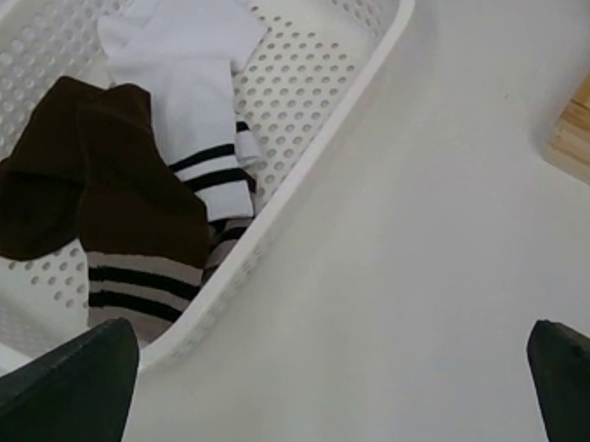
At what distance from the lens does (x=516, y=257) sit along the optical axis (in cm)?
43.0

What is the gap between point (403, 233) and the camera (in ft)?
1.47

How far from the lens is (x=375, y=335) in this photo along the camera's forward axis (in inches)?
16.58

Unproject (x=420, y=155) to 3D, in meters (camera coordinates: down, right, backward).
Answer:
(-0.046, 0.089, -0.472)

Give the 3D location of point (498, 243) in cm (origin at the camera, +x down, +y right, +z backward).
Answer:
(1.5, 13.4, -43.6)

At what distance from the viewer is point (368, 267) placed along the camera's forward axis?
1.448 feet

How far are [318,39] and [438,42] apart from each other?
90 mm

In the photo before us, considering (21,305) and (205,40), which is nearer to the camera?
(21,305)

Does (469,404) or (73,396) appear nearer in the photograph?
(73,396)

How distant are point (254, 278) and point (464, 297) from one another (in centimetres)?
13.7

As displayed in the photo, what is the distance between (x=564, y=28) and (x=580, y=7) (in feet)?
0.08

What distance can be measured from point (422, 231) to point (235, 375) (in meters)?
0.15

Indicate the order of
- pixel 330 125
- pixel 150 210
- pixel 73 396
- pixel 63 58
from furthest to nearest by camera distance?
pixel 63 58 → pixel 150 210 → pixel 330 125 → pixel 73 396

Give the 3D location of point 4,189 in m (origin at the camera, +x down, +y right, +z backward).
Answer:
(-0.021, -0.195, -0.472)

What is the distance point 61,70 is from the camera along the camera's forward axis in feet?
1.66

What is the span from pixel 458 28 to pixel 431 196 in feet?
0.48

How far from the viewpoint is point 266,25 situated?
52.9 cm

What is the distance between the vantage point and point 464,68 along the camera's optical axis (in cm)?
49.7

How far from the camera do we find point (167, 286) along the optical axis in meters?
0.41

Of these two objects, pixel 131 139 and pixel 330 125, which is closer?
pixel 330 125

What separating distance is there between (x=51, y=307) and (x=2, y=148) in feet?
0.40

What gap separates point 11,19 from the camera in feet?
1.52

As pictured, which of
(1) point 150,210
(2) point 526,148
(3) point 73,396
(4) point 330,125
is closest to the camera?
(3) point 73,396
